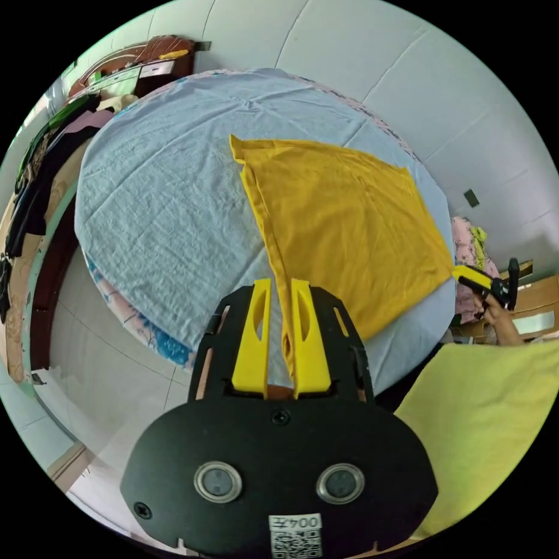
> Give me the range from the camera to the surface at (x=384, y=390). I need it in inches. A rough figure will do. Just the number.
10
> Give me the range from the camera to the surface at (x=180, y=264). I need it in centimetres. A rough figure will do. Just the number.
21
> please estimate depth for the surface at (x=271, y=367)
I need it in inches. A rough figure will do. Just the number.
8
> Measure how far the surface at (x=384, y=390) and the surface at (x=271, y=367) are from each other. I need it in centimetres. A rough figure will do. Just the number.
25
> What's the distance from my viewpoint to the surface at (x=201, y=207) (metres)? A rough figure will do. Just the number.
0.23
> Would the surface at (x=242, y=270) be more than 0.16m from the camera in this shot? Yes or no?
Yes
